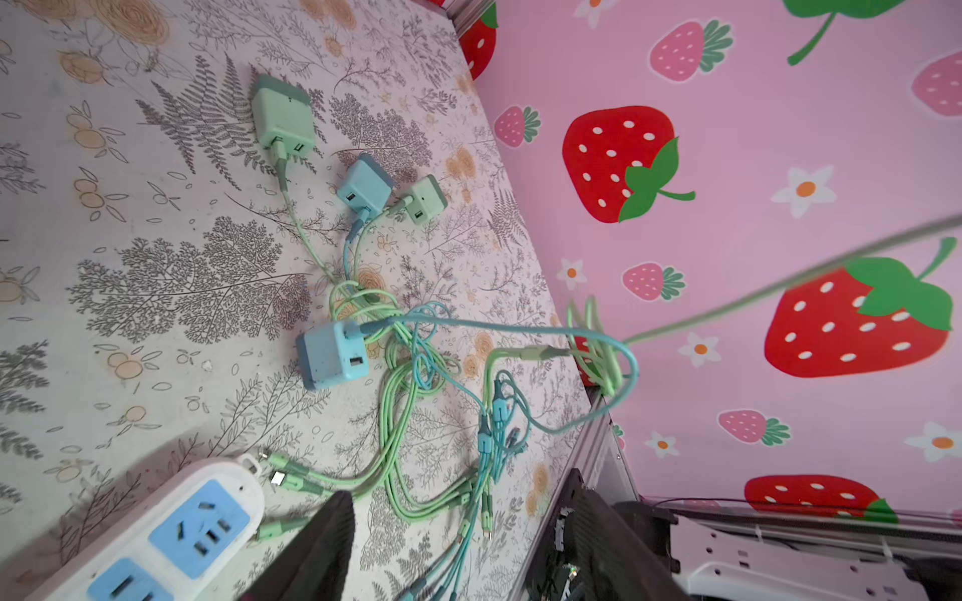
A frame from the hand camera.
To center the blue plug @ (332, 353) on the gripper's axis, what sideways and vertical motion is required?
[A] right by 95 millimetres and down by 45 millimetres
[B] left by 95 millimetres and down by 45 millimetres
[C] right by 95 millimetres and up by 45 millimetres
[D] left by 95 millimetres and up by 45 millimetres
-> B
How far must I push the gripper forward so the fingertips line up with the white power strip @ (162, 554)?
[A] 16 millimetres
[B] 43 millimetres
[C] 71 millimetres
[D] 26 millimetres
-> B
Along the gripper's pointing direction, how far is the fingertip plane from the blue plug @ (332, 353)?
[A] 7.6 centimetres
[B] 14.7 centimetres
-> B
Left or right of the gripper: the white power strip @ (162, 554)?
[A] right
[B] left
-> B
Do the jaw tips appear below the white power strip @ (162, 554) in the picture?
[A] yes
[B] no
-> B
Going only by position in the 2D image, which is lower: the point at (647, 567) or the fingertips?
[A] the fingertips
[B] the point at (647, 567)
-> B
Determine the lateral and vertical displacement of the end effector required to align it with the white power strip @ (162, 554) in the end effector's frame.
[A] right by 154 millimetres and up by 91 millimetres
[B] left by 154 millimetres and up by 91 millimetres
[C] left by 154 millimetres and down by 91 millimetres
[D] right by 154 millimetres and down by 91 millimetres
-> C
